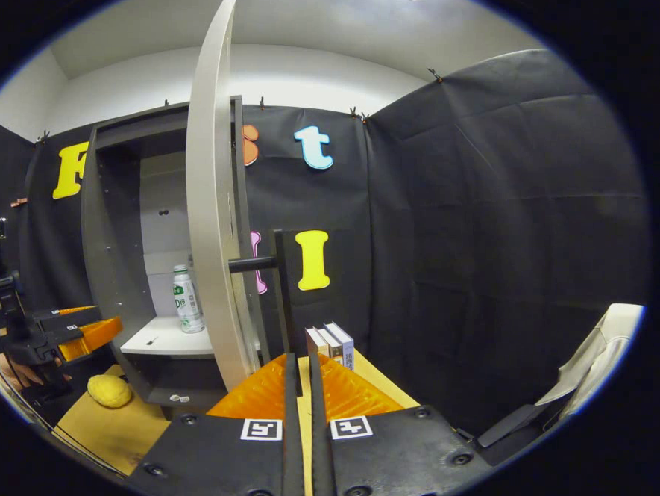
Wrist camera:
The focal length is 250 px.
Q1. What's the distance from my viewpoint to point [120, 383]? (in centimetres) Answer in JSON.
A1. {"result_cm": 43.9}

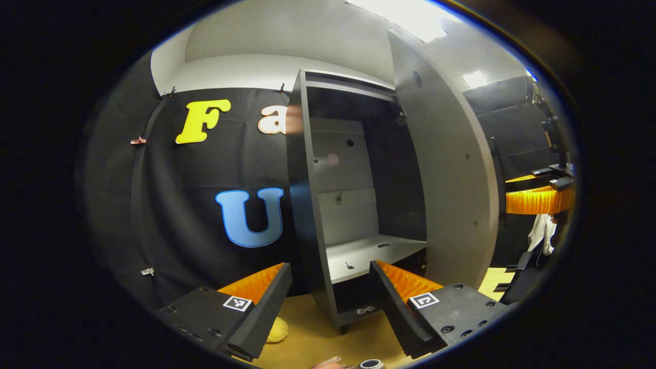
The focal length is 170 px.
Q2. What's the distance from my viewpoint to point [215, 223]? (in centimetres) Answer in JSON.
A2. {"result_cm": 59.9}

